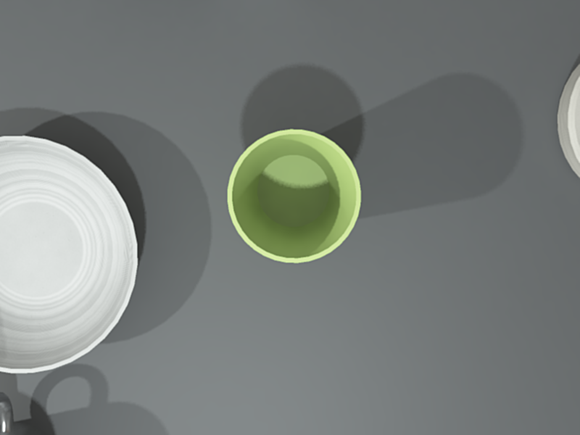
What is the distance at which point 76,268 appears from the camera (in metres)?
0.72

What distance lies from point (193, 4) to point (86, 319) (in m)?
0.26

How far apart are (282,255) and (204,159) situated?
0.14 metres

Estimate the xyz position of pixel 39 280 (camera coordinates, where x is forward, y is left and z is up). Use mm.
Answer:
(726, 201, -50)

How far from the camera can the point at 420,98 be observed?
0.72m

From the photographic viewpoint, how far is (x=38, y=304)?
72.6cm

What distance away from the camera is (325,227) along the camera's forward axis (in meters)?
0.68

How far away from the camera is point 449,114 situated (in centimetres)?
72.2

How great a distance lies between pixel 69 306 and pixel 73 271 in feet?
0.09

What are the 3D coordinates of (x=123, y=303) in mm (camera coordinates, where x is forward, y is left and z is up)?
(680, 125, -65)

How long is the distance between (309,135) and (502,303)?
0.771ft

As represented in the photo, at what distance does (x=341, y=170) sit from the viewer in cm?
64.7

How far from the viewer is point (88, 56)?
71.9cm

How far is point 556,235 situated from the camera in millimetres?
728

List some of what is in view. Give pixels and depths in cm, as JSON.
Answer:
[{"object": "cup", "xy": [293, 196], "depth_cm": 72.2}]
